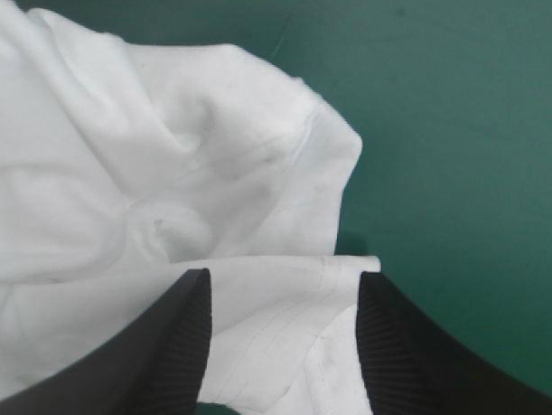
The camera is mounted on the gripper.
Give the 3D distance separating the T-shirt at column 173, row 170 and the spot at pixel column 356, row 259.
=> 7 centimeters.
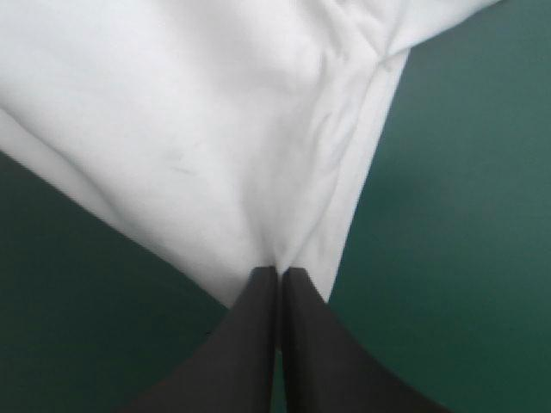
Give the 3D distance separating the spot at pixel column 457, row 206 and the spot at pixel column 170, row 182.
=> 11 centimeters.
